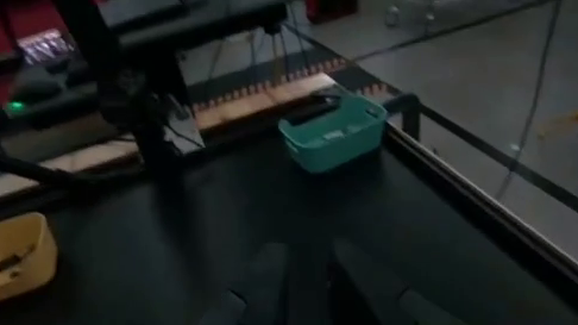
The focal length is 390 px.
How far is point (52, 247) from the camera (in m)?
0.54
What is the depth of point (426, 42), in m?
2.98
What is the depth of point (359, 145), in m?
0.59
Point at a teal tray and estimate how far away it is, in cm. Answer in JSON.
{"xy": [326, 154], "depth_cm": 57.4}
